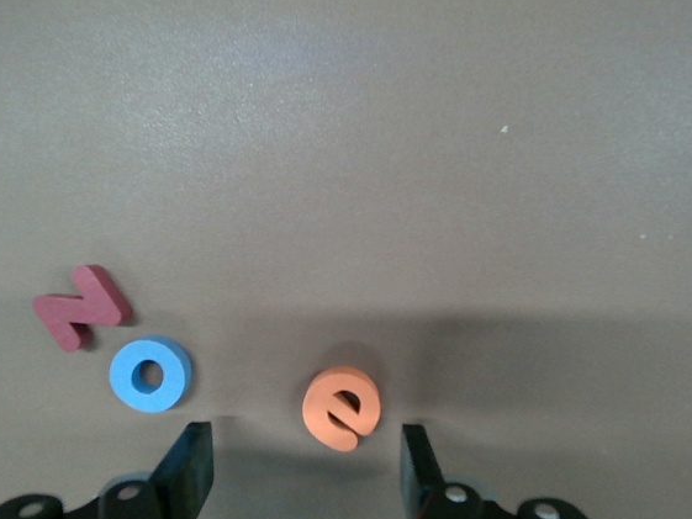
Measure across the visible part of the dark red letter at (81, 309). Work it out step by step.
True size ~ 2.7 cm
Edges: (49, 332), (117, 284)
Size in the image = sqrt((117 - 49)**2 + (332 - 284)**2) = 83 px
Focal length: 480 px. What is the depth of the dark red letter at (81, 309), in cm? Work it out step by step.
Depth = focal length * true size / size in the image = 480 * 2.7 / 83 = 15.6 cm
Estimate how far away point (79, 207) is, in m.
0.160
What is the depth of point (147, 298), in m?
0.163
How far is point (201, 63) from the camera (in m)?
0.155
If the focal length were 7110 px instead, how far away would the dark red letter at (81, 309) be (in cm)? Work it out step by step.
Depth = focal length * true size / size in the image = 7110 * 2.7 / 83 = 231.3 cm
